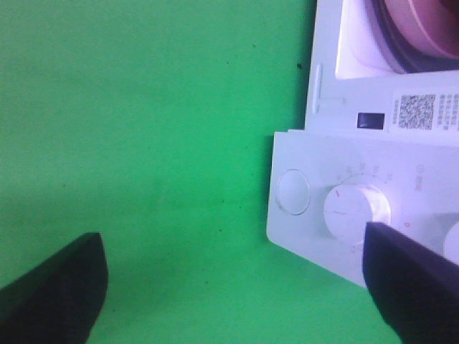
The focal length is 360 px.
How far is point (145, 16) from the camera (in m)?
0.246
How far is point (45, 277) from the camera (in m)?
0.087
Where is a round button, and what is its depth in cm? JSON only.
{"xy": [294, 193], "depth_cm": 26.9}
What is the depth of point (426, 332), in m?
0.088
